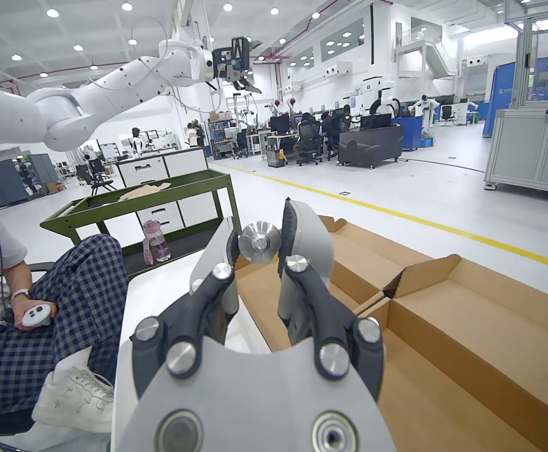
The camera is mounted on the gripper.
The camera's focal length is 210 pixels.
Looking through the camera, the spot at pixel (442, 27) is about 4.80 m away.
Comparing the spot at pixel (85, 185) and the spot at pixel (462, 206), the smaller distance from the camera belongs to the spot at pixel (462, 206).
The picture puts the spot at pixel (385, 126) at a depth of 3.60 m.
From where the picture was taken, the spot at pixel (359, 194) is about 2.52 m away.
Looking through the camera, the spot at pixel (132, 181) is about 1.68 m away.
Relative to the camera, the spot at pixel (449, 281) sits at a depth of 0.41 m.
